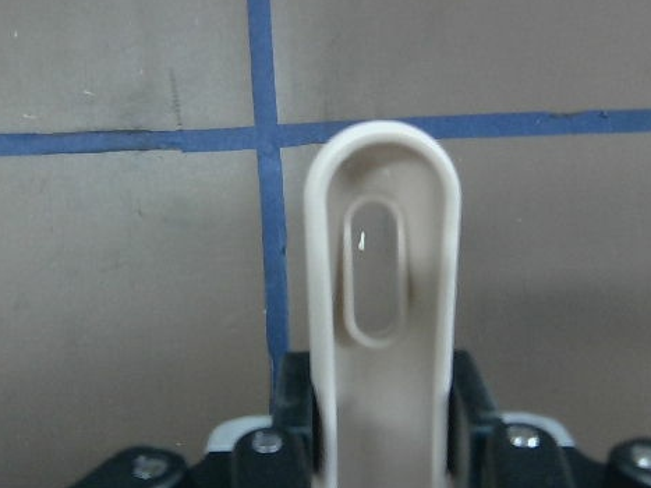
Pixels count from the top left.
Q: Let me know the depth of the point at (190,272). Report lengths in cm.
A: About 28.8 centimeters.
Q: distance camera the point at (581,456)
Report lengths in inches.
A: Its depth is about 4.5 inches.
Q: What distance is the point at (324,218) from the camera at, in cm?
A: About 13.3 centimeters.
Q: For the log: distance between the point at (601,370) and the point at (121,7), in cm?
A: Approximately 26.2 centimeters.
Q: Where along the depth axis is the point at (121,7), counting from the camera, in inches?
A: Roughly 11.0 inches from the viewpoint.
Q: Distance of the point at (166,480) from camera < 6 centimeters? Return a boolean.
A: false
